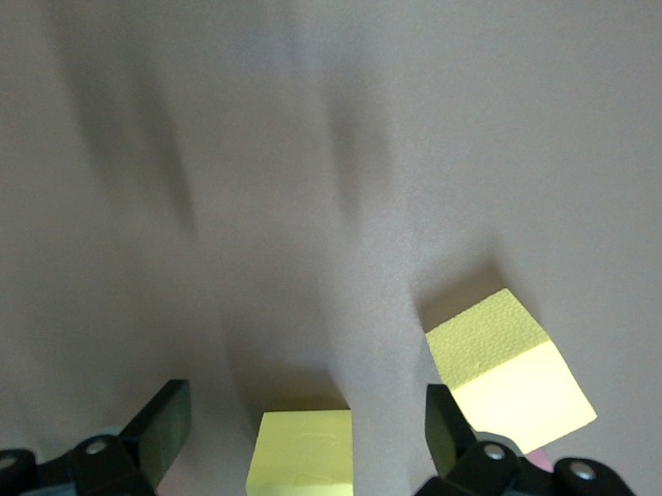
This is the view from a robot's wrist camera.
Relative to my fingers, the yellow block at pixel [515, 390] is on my right.
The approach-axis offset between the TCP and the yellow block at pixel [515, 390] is 4.6cm.
